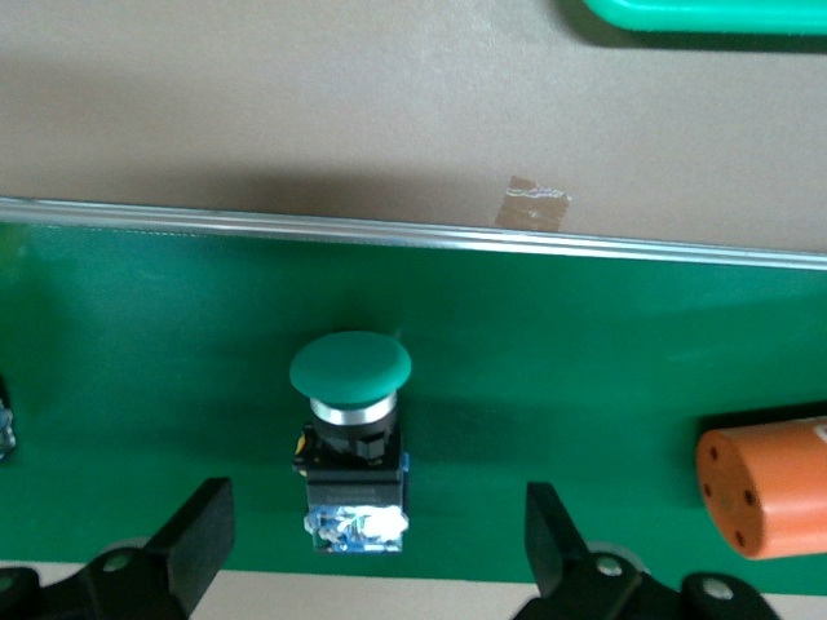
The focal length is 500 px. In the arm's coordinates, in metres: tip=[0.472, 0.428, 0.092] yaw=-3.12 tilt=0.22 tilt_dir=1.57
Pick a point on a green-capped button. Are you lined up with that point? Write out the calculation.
Green-capped button: at (345, 368)
Spot straight below the gripper: (384, 488)
Gap right in the image: about -0.012 m
Gap up in the image: about 0.039 m
Image right, in the arm's axes = (cos(yaw), sin(yaw)) = (cos(-3.12), sin(-3.12)) = (-1.000, -0.022)
Image up, in the arm's axes = (-sin(yaw), cos(yaw)) = (0.022, -1.000)
Move = gap right * image right + gap up * image up = -0.012 * (-1.000, -0.022) + 0.039 * (0.022, -1.000) = (0.013, -0.039) m
Goal = tip + move = (0.472, 0.428) + (0.013, -0.039) = (0.485, 0.389) m
Distance to move = sqrt(0.013^2 + (-0.039)^2) = 0.041 m
Lined up (within 0.02 m)? 0.041 >= 0.02, so no
